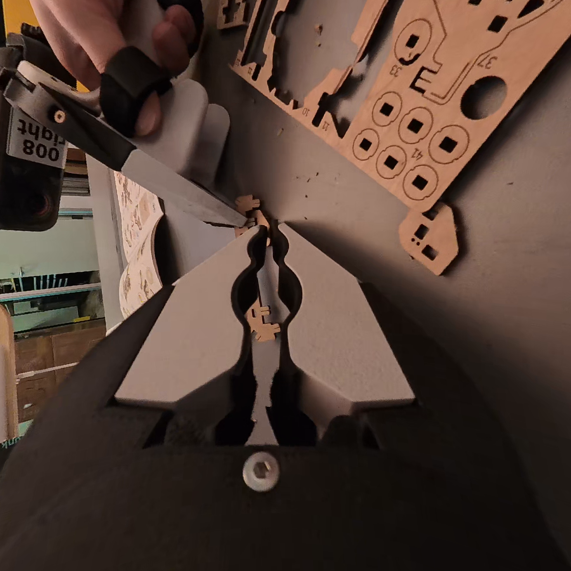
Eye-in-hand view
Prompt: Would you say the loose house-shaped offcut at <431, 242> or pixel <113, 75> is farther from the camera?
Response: pixel <113, 75>

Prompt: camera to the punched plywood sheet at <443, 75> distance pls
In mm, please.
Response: 84

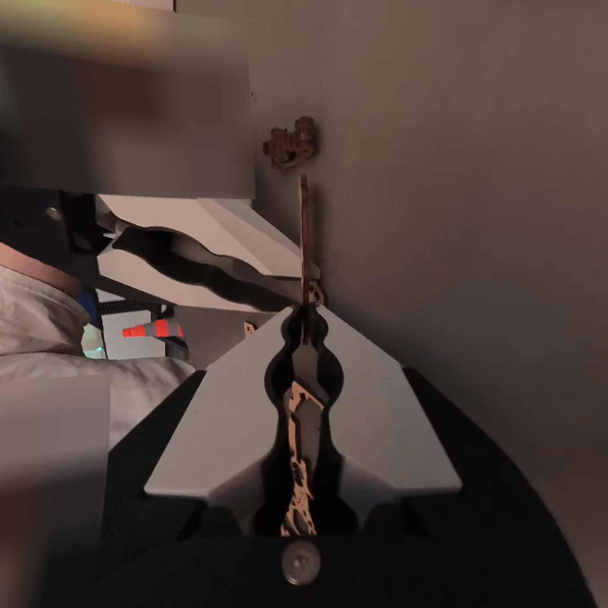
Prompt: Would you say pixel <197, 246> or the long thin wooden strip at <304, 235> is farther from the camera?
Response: pixel <197, 246>

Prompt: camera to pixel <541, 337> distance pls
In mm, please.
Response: 86

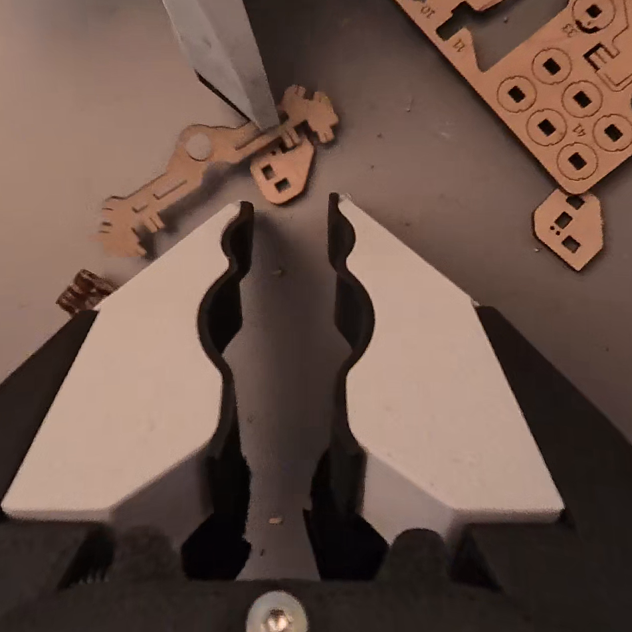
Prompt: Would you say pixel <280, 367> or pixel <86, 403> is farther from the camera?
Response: pixel <280, 367>

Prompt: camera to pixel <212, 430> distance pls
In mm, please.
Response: 75

